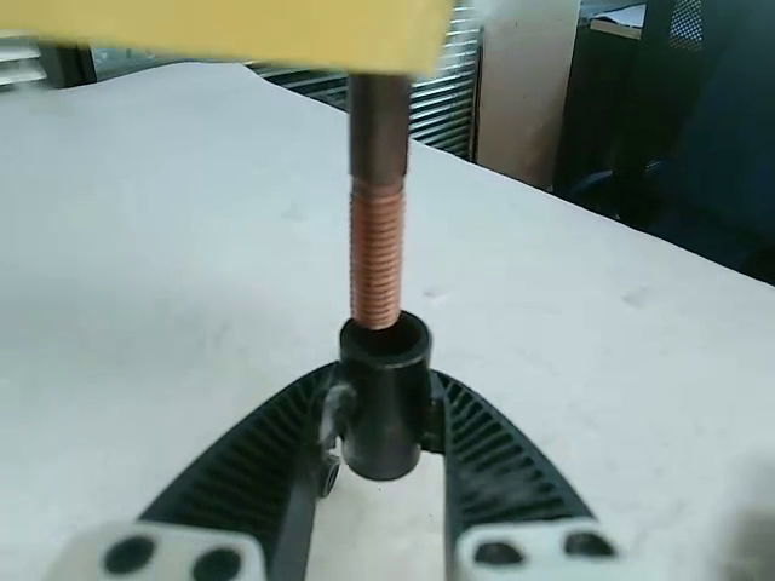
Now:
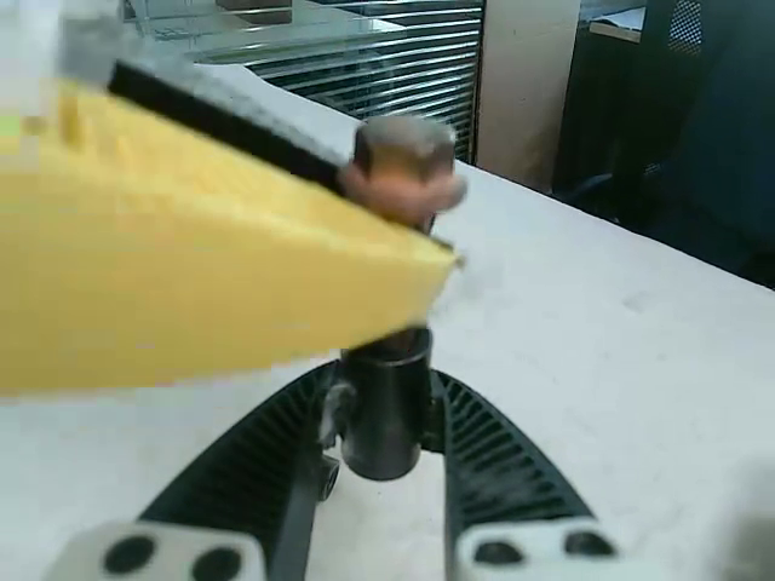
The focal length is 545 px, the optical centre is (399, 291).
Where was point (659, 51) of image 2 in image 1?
[659, 48]
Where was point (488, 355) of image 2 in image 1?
[489, 351]
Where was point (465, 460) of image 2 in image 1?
on the gripper
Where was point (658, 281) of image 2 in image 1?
[659, 278]
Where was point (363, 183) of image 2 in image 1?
moved
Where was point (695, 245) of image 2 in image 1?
[696, 242]
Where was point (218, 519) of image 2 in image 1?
on the gripper
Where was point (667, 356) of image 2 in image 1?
[668, 352]
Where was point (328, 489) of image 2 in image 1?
[329, 486]
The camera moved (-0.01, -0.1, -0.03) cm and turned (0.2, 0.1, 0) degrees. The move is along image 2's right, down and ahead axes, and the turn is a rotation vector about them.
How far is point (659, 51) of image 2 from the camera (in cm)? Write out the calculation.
In image 1: (659, 48)
Lens distortion: small
Without the rotation = (659, 48) rotated by (-0.2, -0.1, 0) degrees = (657, 50)
Disparity in x = 657 - 659 = -2 px, too small to triangulate
Estimated depth: about 62.4 cm
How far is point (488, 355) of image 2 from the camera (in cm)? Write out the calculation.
In image 1: (489, 351)
Lens distortion: small
Without the rotation = (489, 351) rotated by (-0.2, -0.1, 0) degrees = (488, 353)
Disparity in y = 353 - 355 = -2 px, too small to triangulate
Estimated depth: about 32.2 cm
